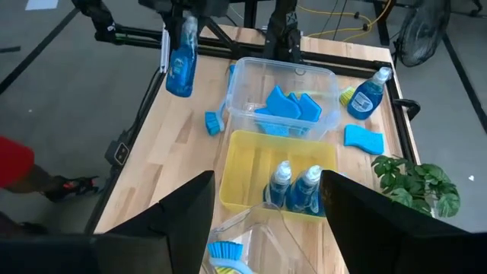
find the forward offset of the long-handled blue dish brush seen at column 224, row 250 from the fingertips along the gripper's pointing direction
[cm] No need to be exact. Say it as you would aloud.

twenty-six centimetres

How much should the claw move across and up or down to aim at the long-handled blue dish brush seen at column 224, row 250 in cm? No need to be exact. Say it as you would aloud.

six centimetres to the left and thirty centimetres down

